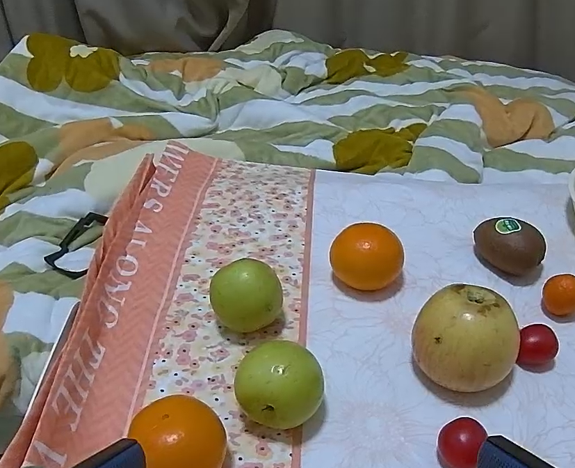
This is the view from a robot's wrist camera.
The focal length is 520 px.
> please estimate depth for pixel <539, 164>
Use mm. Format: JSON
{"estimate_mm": 934}
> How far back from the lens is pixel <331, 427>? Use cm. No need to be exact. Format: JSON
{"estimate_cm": 31}
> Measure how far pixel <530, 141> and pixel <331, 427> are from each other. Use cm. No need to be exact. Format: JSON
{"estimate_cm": 91}
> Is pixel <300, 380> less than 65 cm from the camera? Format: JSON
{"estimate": true}
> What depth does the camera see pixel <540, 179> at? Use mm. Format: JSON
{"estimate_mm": 900}
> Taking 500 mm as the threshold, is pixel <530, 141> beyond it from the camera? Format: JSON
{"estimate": true}
